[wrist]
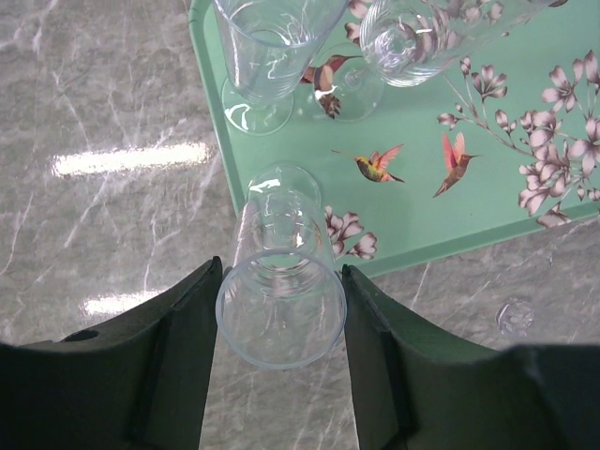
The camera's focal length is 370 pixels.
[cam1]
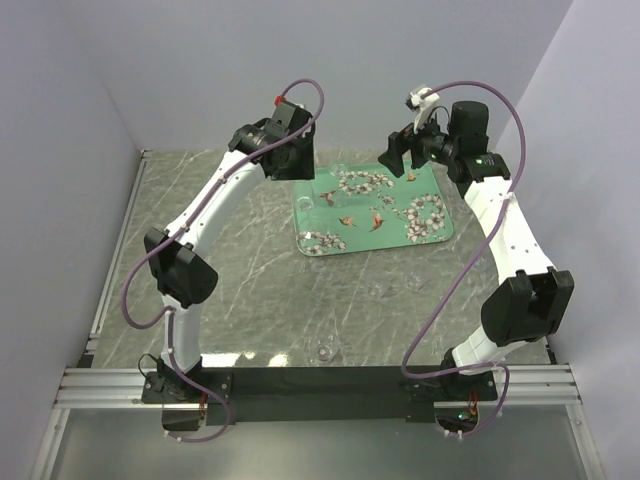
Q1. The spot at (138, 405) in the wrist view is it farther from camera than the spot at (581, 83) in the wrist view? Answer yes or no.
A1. no

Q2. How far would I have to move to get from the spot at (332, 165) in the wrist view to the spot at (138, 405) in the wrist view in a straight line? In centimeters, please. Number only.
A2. 32.3

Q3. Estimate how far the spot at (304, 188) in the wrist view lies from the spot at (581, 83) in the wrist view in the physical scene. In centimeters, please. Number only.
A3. 33.1

